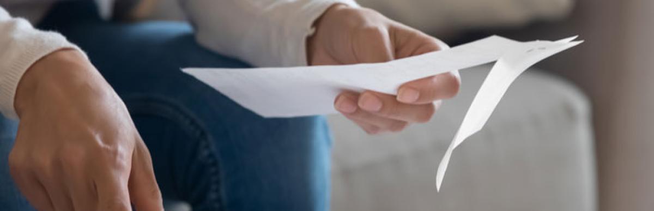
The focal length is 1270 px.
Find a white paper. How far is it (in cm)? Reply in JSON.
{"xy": [379, 78], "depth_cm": 87.7}
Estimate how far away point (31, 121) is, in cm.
81.6
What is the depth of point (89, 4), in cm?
124.9
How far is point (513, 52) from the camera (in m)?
0.855
